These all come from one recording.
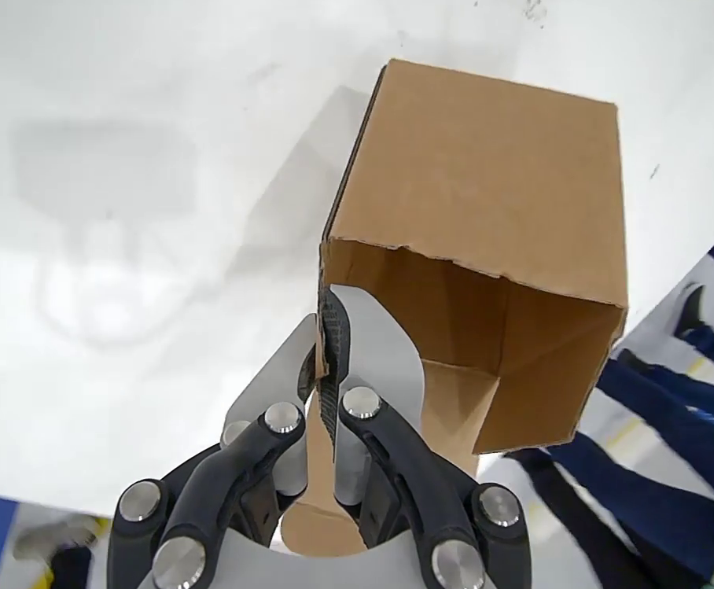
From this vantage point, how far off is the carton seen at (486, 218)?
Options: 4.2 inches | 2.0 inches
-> 4.2 inches
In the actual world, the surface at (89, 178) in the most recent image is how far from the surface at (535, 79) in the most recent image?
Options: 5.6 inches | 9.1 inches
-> 9.1 inches
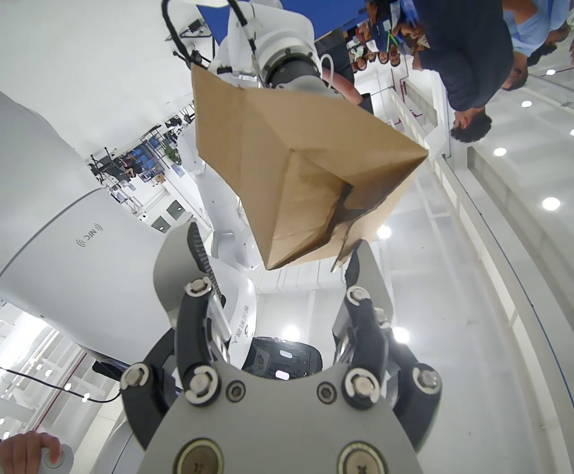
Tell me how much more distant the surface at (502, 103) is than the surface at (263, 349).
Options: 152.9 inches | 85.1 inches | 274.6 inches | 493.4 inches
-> 152.9 inches
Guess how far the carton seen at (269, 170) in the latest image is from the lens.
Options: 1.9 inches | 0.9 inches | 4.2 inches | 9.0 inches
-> 4.2 inches
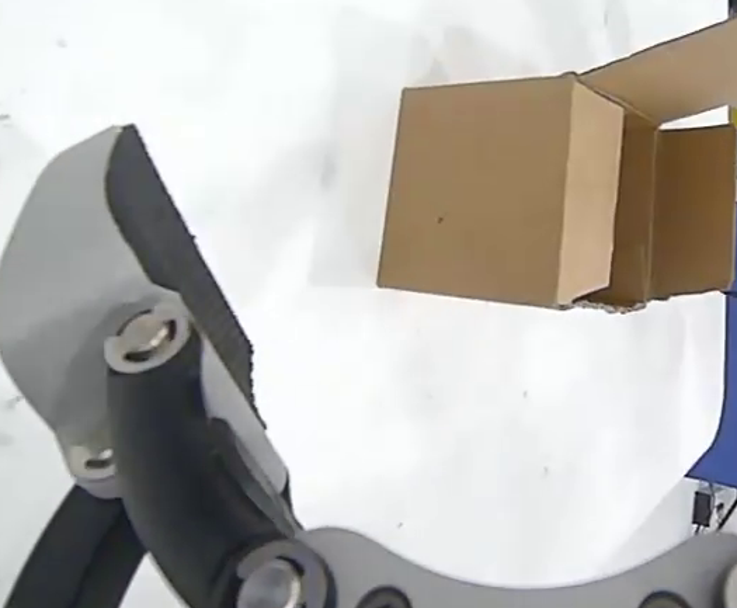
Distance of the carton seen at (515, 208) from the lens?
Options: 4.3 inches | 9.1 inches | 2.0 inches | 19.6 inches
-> 9.1 inches
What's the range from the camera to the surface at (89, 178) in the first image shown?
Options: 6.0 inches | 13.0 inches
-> 6.0 inches
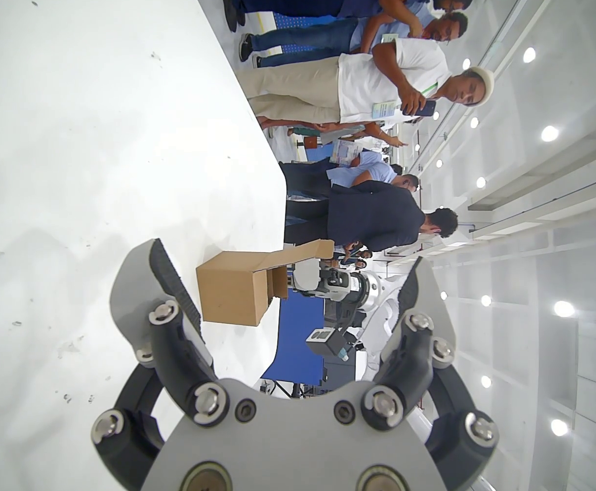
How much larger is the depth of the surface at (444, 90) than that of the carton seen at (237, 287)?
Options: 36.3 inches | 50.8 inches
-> 36.3 inches
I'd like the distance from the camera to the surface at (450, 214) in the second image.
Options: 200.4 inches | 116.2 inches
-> 200.4 inches
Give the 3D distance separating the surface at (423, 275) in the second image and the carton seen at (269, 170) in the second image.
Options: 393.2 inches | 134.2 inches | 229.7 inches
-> 229.7 inches
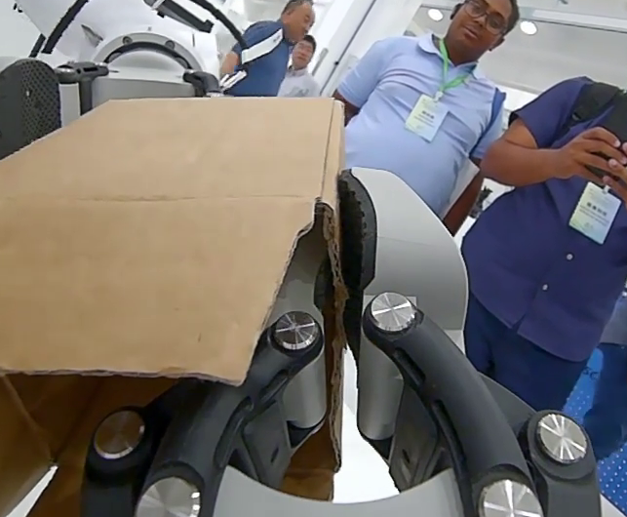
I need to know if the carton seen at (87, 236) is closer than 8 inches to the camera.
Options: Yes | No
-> Yes
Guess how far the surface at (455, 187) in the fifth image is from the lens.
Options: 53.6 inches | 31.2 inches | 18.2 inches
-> 53.6 inches
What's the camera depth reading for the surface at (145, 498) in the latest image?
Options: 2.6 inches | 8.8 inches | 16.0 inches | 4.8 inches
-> 2.6 inches
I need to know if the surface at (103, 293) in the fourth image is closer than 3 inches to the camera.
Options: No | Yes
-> No
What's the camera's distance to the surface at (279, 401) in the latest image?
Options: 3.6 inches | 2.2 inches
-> 3.6 inches
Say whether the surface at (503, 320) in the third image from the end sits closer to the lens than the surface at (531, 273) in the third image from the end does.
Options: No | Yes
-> No
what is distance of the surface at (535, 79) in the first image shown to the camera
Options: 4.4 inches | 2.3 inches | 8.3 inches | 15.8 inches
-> 8.3 inches
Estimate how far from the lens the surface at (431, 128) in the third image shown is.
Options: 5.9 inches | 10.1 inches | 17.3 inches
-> 10.1 inches
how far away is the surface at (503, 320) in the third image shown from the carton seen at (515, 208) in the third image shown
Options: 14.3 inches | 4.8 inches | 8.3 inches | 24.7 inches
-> 4.8 inches
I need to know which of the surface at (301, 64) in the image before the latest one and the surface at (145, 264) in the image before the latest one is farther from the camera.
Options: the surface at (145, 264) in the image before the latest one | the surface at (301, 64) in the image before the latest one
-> the surface at (301, 64) in the image before the latest one
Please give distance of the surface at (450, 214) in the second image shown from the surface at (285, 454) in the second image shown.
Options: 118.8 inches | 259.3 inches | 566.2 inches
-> 259.3 inches
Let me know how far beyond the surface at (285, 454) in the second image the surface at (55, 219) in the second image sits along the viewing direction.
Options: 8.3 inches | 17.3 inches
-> 8.3 inches
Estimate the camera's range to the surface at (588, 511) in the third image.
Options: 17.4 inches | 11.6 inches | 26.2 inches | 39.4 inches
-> 17.4 inches
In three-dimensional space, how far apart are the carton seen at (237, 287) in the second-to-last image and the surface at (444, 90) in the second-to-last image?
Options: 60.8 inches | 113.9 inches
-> 60.8 inches
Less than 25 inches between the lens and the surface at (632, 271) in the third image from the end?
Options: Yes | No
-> Yes
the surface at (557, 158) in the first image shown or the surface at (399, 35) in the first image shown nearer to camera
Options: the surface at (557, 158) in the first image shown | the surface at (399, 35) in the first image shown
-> the surface at (557, 158) in the first image shown
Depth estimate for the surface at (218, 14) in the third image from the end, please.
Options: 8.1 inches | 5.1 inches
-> 8.1 inches
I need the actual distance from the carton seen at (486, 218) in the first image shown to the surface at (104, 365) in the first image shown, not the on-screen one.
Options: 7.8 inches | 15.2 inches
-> 7.8 inches
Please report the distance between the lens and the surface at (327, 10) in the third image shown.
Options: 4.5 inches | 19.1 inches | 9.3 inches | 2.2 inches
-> 9.3 inches
